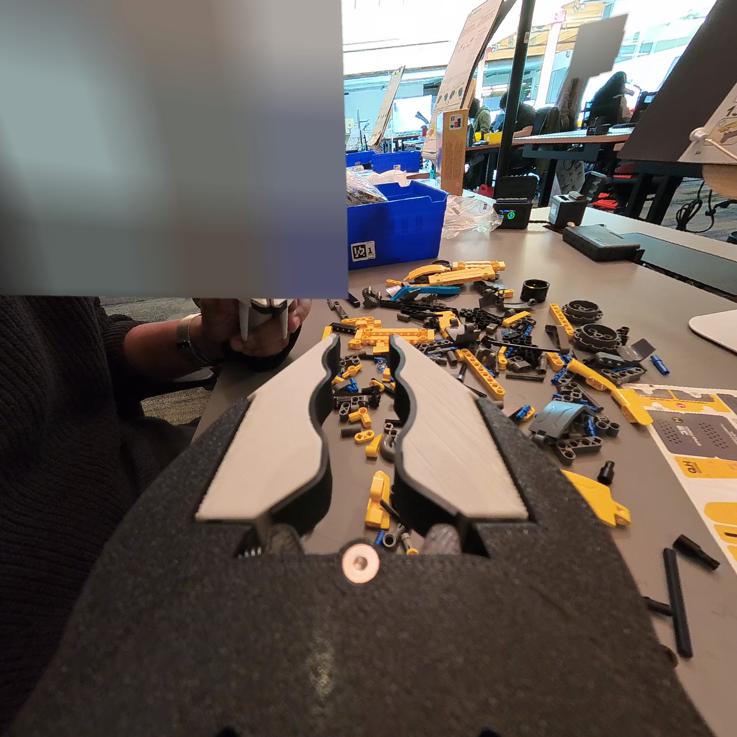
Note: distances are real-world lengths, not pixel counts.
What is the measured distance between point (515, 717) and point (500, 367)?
0.28 meters

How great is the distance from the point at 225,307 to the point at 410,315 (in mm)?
211

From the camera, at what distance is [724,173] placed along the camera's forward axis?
0.864ft

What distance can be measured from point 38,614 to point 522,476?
0.27 meters

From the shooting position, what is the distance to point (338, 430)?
0.823 ft

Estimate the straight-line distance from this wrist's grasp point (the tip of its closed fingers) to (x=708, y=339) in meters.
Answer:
0.36

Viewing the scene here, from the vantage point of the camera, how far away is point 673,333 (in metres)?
0.31

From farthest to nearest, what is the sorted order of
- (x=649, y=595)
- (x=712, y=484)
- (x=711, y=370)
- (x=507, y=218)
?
(x=507, y=218) > (x=711, y=370) > (x=712, y=484) > (x=649, y=595)

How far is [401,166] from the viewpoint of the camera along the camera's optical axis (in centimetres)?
188.3

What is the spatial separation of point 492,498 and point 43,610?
26.4cm

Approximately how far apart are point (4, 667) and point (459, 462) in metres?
0.26

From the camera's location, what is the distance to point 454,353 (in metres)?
0.32

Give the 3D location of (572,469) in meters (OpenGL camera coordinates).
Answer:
(0.135, -0.067, -0.205)

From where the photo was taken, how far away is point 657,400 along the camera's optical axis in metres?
0.24

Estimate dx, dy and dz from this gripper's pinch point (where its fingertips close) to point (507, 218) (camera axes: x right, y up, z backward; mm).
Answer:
(293, 302, -497)

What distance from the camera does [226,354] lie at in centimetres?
33.3

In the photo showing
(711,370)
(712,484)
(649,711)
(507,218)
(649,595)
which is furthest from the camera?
(507,218)

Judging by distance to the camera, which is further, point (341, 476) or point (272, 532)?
point (341, 476)

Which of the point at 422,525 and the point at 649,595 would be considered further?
the point at 649,595

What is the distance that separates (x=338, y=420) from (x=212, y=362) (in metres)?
0.17

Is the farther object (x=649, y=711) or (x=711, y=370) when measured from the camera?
(x=711, y=370)

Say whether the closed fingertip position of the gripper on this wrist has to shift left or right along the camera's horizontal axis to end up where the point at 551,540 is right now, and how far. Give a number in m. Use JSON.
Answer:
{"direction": "right", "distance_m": 0.035}

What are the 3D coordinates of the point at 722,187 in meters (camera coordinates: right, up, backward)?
(0.304, 0.155, -0.265)

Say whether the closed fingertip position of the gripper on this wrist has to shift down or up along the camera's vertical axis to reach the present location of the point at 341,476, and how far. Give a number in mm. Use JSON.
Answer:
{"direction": "down", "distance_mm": 90}

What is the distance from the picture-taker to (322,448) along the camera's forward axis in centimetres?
7.8

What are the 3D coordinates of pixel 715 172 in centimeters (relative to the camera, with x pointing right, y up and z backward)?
(30.3, 17.1, -27.0)

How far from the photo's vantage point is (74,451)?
0.749 ft
